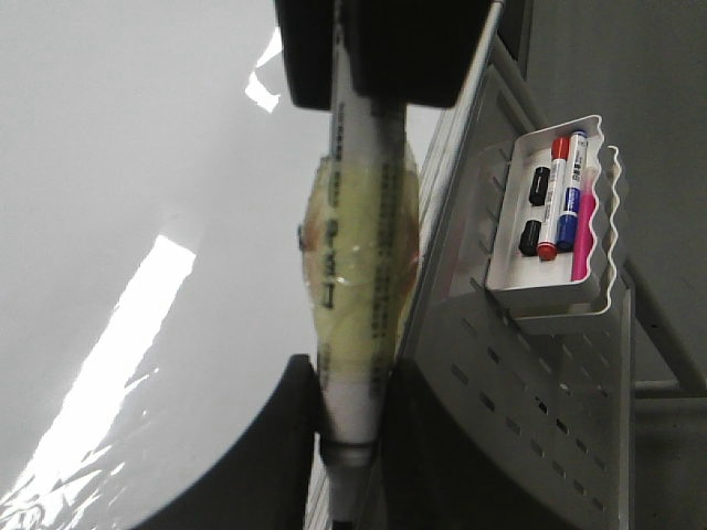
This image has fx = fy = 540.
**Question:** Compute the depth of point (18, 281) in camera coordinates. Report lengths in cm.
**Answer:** 28.3

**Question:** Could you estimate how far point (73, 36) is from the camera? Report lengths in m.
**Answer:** 0.393

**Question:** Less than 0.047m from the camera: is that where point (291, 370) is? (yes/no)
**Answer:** No.

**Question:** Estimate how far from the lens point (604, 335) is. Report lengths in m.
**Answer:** 0.656

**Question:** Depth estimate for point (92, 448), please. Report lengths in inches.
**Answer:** 9.5

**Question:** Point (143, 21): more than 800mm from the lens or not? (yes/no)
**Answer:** No.

